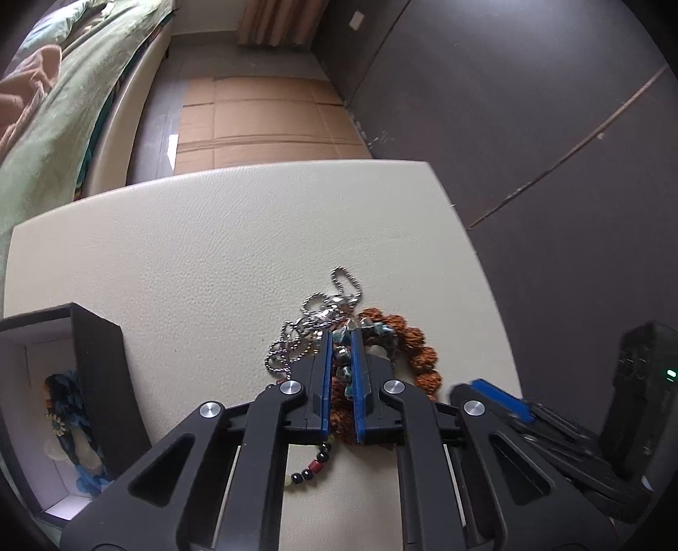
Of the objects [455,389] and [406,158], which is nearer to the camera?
[455,389]

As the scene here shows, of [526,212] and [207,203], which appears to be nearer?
[207,203]

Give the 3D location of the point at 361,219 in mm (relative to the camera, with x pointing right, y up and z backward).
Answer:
(18, 42, -208)

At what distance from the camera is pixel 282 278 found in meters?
0.168

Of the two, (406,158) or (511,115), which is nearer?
(511,115)

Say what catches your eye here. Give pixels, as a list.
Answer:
- silver ball chain (316, 314)
- open black box (95, 369)

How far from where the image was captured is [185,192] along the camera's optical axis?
162 mm

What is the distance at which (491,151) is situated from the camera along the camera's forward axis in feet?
1.650

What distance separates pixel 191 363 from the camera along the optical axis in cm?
12.9

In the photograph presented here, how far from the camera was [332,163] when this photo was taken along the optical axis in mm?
221

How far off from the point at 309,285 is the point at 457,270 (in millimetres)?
141

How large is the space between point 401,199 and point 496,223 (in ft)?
1.474

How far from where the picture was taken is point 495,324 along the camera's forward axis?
0.719ft

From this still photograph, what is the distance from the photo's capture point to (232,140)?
0.739m

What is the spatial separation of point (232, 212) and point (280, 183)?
46 mm

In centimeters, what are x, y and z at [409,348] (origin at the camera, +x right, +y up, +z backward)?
(4.9, -5.3, -16.8)

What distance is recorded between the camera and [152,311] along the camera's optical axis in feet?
0.423

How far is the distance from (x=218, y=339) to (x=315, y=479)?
0.358ft
